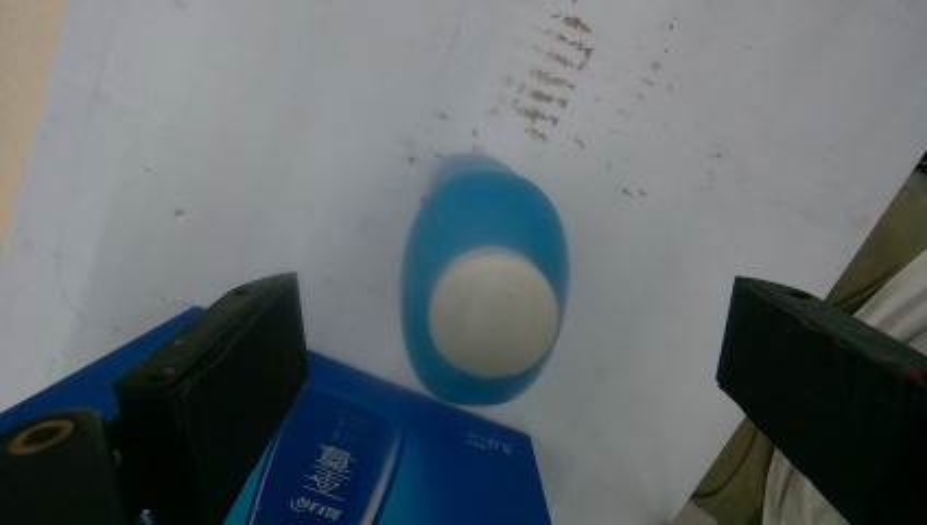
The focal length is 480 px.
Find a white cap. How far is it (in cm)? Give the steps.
Pixel: (493, 311)
Endpoints: (494, 248), (494, 377)
Size in pixels = 377 - 248 = 129 px
Physical size ≈ 3.3 cm
Depth = focal length · physical size / size in pixels = 480 · 3.3 / 129 = 12.3 cm
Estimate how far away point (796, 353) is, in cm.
7.6
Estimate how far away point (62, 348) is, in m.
0.311
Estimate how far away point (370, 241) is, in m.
0.302
